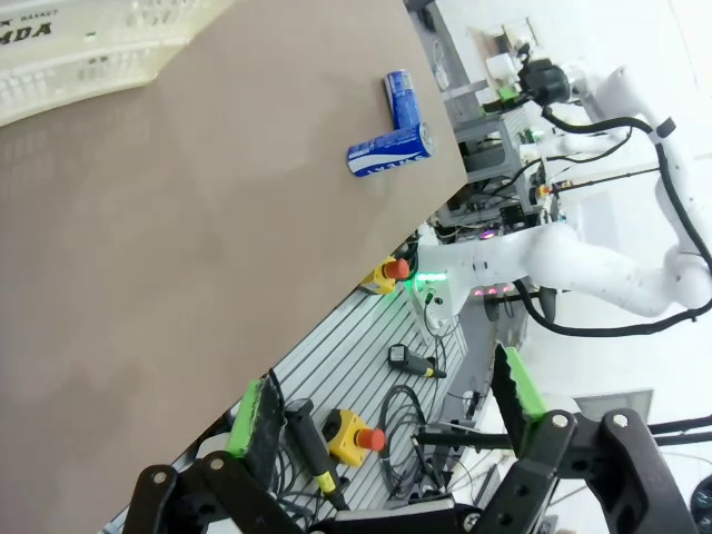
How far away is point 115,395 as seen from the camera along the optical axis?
0.294 metres

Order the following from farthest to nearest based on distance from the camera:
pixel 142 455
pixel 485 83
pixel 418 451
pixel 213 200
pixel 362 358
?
1. pixel 485 83
2. pixel 418 451
3. pixel 362 358
4. pixel 213 200
5. pixel 142 455

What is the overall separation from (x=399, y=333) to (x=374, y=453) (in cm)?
28.3

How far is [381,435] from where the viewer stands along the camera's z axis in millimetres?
665

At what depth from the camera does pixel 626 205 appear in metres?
2.998

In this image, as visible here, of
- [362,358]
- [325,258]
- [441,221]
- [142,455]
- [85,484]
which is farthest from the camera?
[441,221]

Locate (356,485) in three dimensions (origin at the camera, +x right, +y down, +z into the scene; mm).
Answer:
(0, 427, 738)

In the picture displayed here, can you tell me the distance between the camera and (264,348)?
0.439m

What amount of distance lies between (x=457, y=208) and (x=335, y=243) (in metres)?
2.836

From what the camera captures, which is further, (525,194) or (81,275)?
(525,194)

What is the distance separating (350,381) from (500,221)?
8.408 ft

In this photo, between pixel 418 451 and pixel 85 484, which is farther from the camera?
pixel 418 451

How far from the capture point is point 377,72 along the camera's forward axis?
728mm

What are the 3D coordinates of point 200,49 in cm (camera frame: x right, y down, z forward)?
(-18.4, -26.5, 40.0)

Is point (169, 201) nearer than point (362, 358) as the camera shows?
Yes

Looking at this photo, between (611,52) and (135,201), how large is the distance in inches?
173.29

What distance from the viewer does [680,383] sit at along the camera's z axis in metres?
2.581

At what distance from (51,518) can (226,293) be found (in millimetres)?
289

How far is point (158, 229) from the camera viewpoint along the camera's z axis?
35.0 cm

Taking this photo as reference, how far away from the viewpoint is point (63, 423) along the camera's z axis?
25.0 cm

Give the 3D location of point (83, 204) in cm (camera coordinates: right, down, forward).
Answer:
(-23.5, -6.0, 28.9)

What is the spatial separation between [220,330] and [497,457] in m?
0.985

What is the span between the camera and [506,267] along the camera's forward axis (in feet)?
2.895
